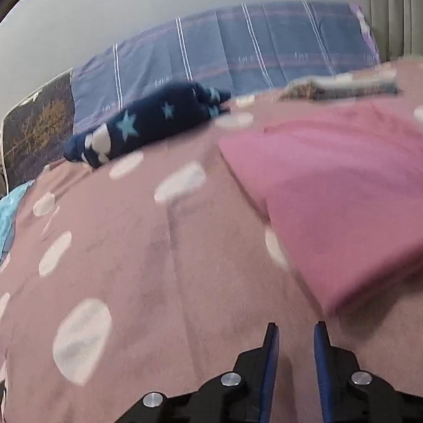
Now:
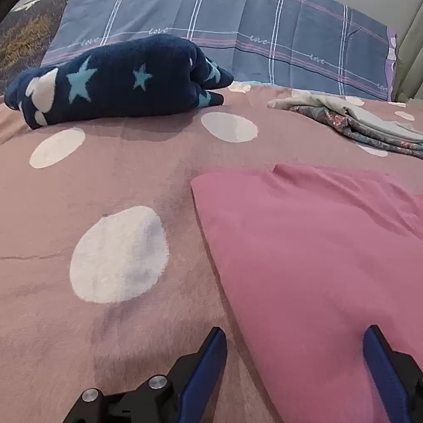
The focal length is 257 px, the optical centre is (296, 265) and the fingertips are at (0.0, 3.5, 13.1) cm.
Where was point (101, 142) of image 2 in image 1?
[155, 152]
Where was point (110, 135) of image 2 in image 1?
[159, 147]
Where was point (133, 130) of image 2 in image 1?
[174, 141]
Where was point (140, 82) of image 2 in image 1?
[169, 112]
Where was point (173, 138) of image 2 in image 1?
[200, 136]
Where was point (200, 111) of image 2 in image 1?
[213, 119]
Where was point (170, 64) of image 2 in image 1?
[181, 97]
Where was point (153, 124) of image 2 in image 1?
[185, 134]
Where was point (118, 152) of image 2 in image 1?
[169, 152]
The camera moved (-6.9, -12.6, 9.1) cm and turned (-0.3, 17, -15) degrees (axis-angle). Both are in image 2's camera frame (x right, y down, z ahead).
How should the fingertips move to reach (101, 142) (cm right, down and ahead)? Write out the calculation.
Same point in image 1: (155, 152)
Lens distortion: too large to triangulate
Estimated depth: about 17.2 cm
Right of the camera: about -18.9 cm
Down from the camera: about -11.8 cm
From the fingertips = (right, down, depth) - fingertips = (-18.9, -11.8, 17.2) - (0.0, 3.5, 13.1) = (-18.9, -15.3, 4.1) cm
Is that point where the fingertips would close? no
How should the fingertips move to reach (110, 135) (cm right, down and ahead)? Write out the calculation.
Same point in image 1: (159, 147)
Lens distortion: too large to triangulate
Estimated depth: about 18.2 cm
Right of the camera: about -18.8 cm
Down from the camera: about -13.0 cm
From the fingertips = (right, down, depth) - fingertips = (-18.8, -13.0, 18.2) - (0.0, 3.5, 13.1) = (-18.8, -16.5, 5.1) cm
Is that point where the fingertips would close? no
